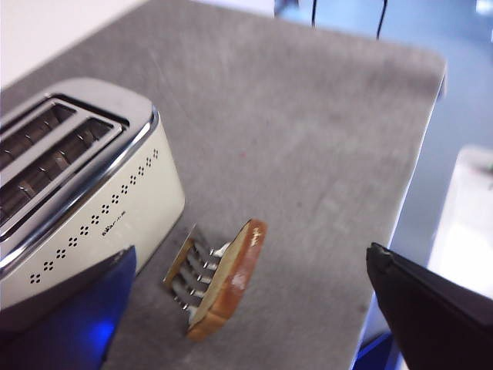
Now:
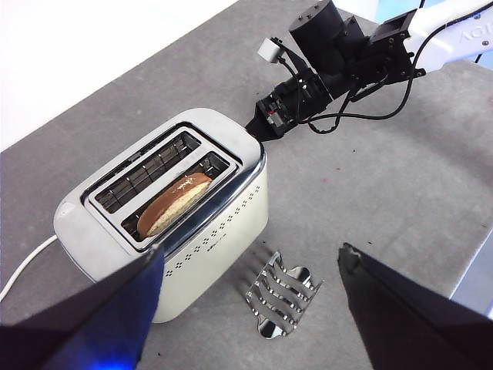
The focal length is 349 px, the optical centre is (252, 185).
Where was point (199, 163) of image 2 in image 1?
[78, 133]
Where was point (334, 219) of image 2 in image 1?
[259, 190]
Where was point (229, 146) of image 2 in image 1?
[112, 108]
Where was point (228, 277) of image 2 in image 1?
[148, 275]
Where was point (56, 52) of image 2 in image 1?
out of view
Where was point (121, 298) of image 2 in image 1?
on the gripper
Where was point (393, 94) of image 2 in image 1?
[296, 68]
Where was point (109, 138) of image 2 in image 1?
out of view
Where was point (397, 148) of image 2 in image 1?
[309, 113]
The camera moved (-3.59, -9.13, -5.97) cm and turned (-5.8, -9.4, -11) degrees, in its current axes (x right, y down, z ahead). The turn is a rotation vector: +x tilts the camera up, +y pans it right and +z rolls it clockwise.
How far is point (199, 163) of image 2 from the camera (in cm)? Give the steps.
In image 1: (78, 133)
Lens distortion: small
With the camera's turn undone = (78, 133) rotated by (5.8, 9.4, 11) degrees = (157, 75)
Disparity in y = 75 - 163 = -88 px
Pixels from centre = 75 - 185 = -110 px
Depth = (focal length * move down - pixels from centre * move ahead) / disparity = (349 * (-9.13) - (-110) * (-5.97)) / (-88) = (-3186.37 - 656.7) / (-88) = -3843.07 / (-88) = 43.7 cm
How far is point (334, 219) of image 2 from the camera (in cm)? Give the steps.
In image 1: (259, 190)
Lens distortion: small
With the camera's turn undone = (259, 190) rotated by (5.8, 9.4, 11) degrees = (319, 161)
Disparity in y = 161 - 219 = -58 px
Pixels from centre = 161 - 185 = -24 px
Depth = (focal length * move down - pixels from centre * move ahead) / disparity = (349 * (-9.13) - (-24) * (-5.97)) / (-58) = (-3186.37 - 143.28) / (-58) = -3329.65 / (-58) = 57.4 cm
